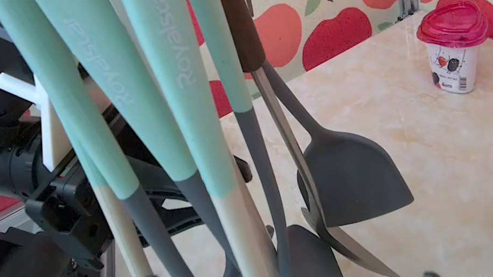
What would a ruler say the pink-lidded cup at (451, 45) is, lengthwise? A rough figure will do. 13 centimeters
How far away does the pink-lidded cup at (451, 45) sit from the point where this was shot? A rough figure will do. 51 centimeters
